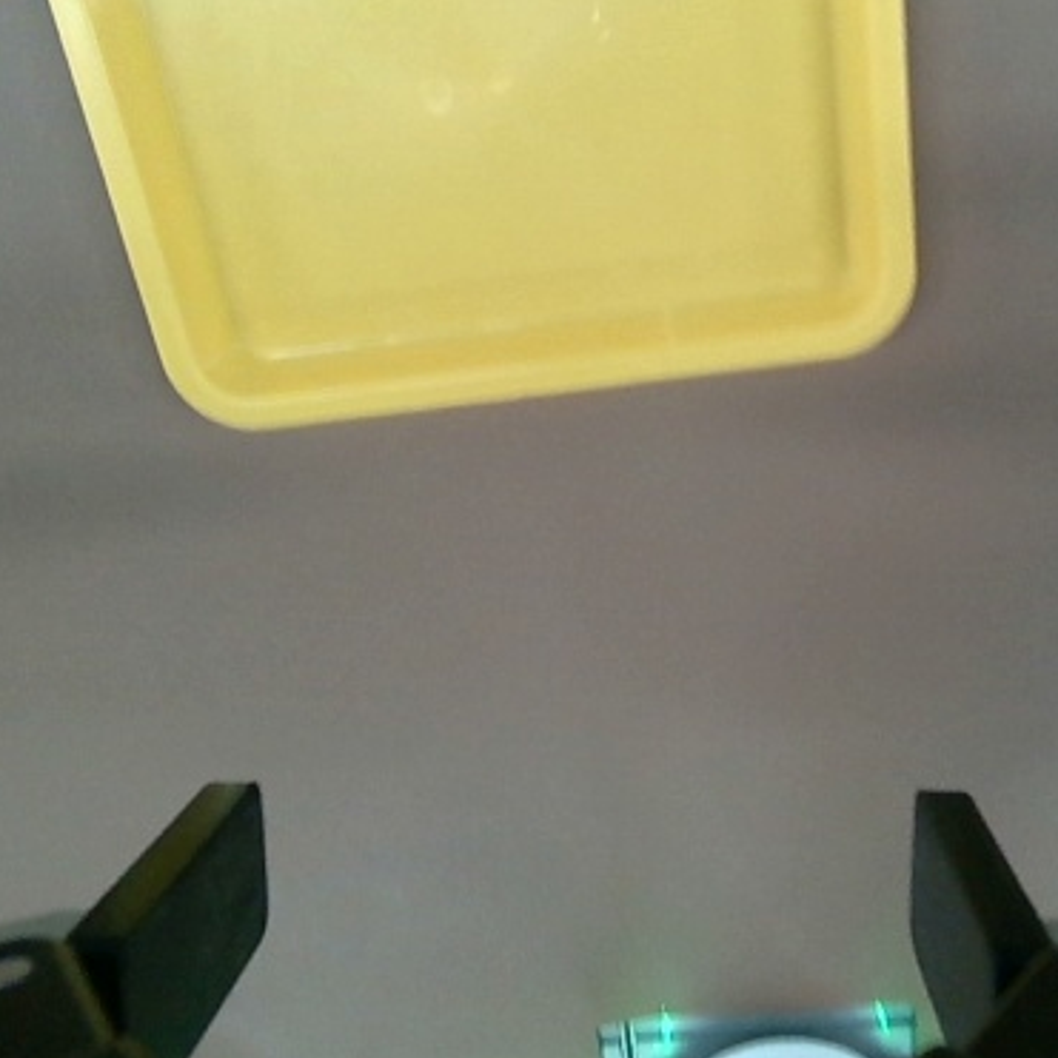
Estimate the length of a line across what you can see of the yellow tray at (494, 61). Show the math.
Actual size ≈ 33.3 cm
Edges: (82, 108), (903, 5)
Apparent size = sqrt((903 - 82)^2 + (108 - 5)^2) = 827 px
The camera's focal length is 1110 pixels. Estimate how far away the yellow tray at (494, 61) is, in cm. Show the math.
Distance = focal length * actual size / apparent size = 1110 * 33.3 / 827 = 44.7 cm
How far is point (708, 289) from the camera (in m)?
0.506
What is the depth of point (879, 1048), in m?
0.686
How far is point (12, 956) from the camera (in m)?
0.107
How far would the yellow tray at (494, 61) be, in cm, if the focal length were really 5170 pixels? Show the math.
Distance = focal length * actual size / apparent size = 5170 * 33.3 / 827 = 208.2 cm
